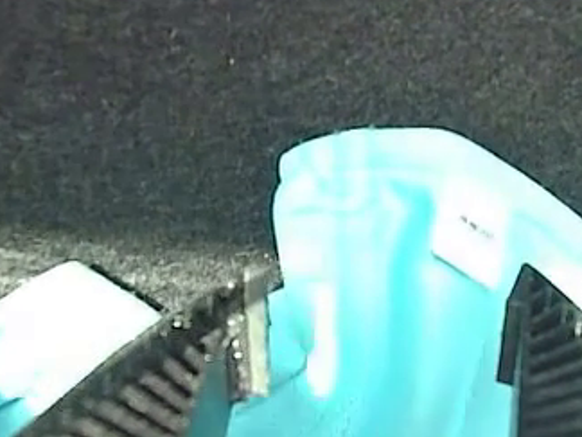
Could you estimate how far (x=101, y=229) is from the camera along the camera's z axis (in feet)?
0.504

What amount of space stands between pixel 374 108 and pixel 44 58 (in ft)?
0.190

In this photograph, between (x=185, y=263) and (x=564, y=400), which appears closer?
(x=564, y=400)

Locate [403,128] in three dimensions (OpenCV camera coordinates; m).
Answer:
(0.020, -0.016, 0.147)

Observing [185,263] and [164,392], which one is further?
[185,263]

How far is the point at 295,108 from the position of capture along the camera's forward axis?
5.74 inches

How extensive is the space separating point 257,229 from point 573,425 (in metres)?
0.075

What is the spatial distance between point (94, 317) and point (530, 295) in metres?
0.077

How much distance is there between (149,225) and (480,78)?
66mm

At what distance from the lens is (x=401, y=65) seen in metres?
0.144

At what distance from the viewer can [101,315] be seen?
0.152m

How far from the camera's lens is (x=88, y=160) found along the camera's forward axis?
0.148 metres

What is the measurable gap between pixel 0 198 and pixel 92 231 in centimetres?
1.7

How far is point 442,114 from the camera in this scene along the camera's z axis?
0.482 ft

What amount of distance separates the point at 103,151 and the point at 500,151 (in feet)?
0.237

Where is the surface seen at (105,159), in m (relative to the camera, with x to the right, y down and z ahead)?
(-0.033, -0.011, 0.148)

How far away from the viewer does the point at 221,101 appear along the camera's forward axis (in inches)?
5.71

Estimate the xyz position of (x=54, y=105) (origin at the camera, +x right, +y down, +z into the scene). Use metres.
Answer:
(-0.041, -0.020, 0.145)

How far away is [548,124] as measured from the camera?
14.8 centimetres

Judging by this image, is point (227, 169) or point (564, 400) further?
point (227, 169)

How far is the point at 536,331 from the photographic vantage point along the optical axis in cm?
11.5
